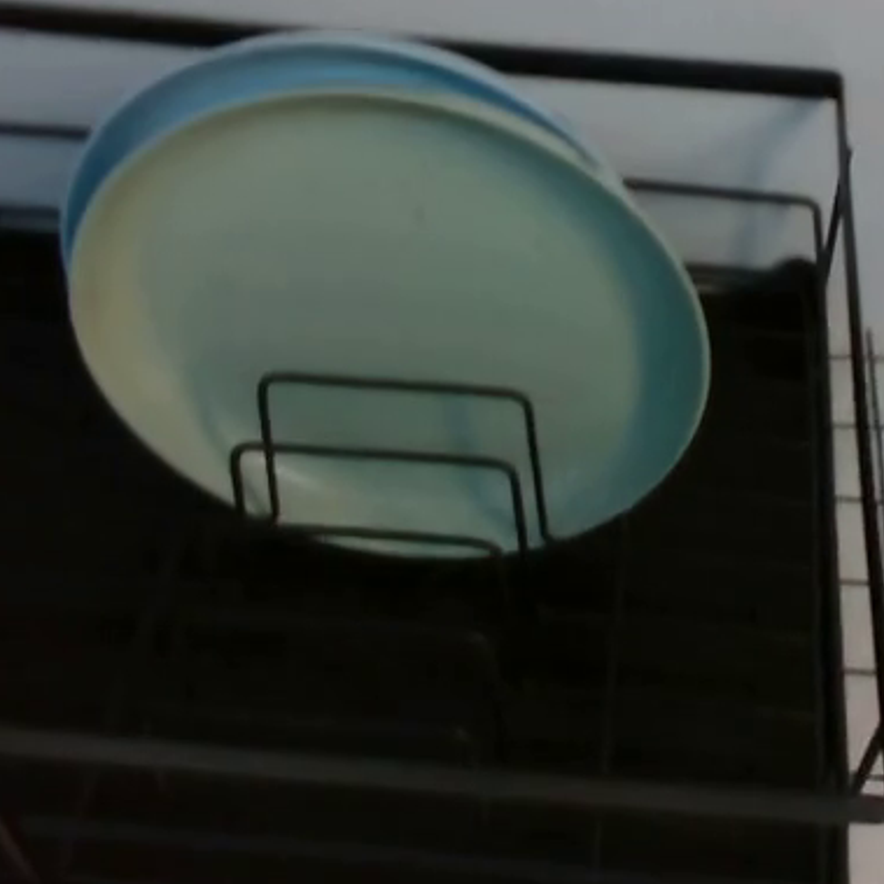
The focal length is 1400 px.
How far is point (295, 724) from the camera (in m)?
0.46
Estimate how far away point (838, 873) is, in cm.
43.4
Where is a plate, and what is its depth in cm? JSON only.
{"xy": [376, 236], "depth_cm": 43.0}
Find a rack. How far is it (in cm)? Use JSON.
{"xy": [190, 710], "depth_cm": 46.1}
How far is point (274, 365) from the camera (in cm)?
46.6
